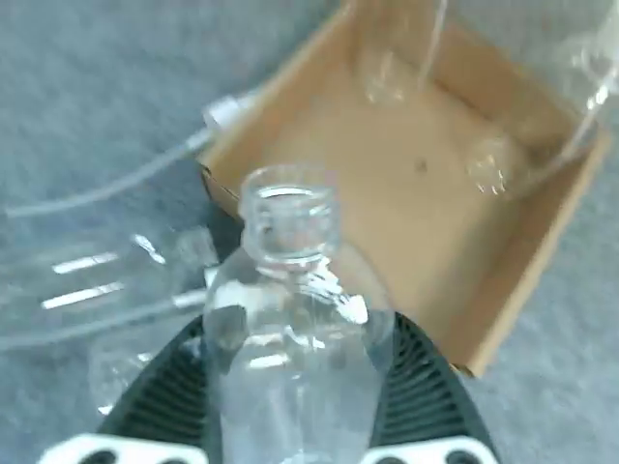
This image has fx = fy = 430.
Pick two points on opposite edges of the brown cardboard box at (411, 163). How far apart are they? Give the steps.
Real span ≈ 15.5 cm
Opposite edges: (279, 74), (550, 257)
Span in pixels = √((550 - 279)² + (257 - 74)²) = 327 px
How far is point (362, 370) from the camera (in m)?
0.106
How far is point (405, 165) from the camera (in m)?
0.253
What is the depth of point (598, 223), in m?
0.258
